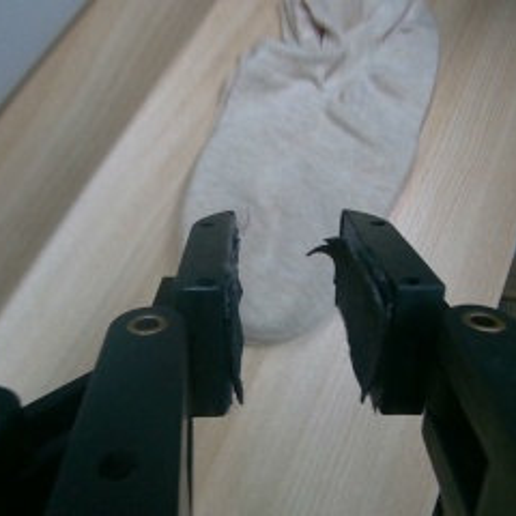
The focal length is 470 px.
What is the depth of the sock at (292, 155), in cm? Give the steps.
Actual size ≈ 8.5 cm
Edges: (217, 125), (397, 197)
Size in pixels = sqrt((397 - 217)^2 + (197 - 125)^2) = 194 px
Depth = focal length * actual size / size in pixels = 470 * 8.5 / 194 = 20.6 cm
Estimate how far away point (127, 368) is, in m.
0.066
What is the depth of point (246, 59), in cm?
20.9
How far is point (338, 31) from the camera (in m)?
0.222
